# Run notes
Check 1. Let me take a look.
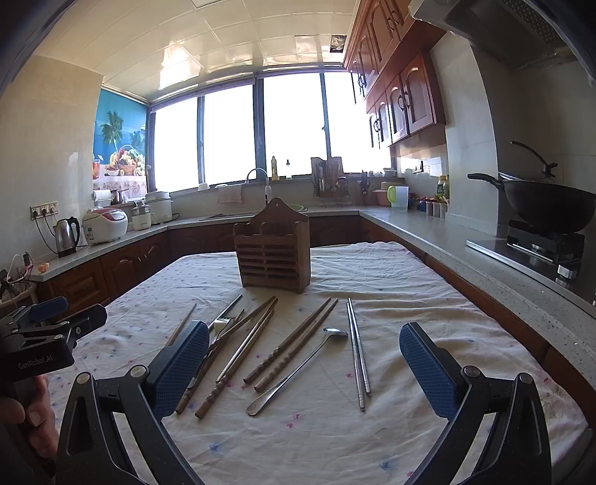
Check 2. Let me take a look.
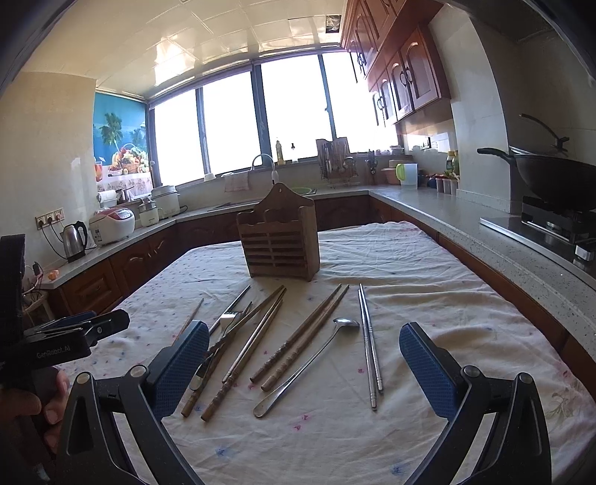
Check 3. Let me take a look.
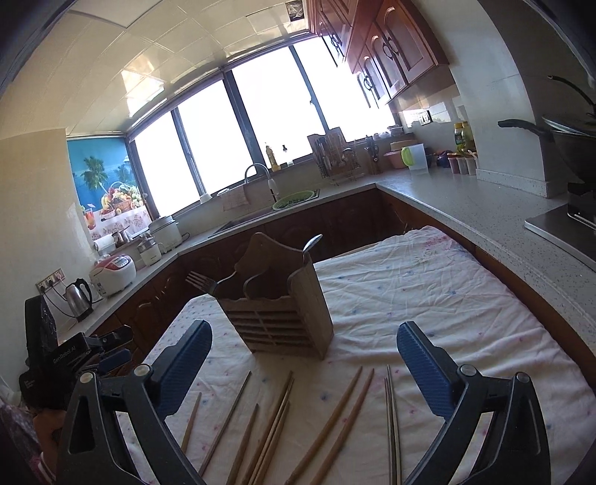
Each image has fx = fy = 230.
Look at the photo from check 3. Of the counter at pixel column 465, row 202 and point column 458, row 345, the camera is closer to point column 458, row 345.
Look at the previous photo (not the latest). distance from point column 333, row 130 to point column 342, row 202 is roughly 96.6 cm
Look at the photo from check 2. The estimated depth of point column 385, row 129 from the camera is 178.5 cm.
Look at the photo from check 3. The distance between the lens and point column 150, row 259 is 146.1 cm.
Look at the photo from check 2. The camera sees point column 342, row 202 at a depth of 143.7 cm.
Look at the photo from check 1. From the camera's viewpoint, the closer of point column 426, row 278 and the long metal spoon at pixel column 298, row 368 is the long metal spoon at pixel column 298, row 368.
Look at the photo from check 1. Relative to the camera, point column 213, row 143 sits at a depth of 206.2 cm.
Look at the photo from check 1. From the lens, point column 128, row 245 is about 110.7 cm away.
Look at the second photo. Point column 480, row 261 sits 34.4 cm from the camera.
